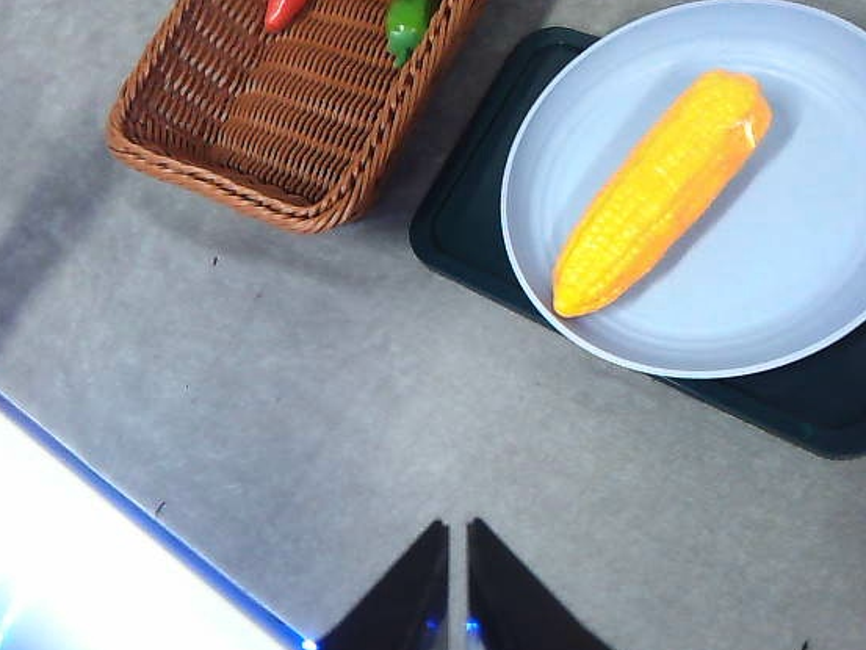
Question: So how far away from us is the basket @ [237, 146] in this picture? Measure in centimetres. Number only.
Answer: 47.0

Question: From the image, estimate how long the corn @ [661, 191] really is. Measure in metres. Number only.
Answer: 0.139

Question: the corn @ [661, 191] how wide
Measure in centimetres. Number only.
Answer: 4.2

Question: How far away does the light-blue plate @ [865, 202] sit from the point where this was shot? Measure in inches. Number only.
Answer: 13.2

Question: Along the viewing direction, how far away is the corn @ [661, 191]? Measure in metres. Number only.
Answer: 0.327

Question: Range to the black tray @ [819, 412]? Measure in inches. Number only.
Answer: 12.6

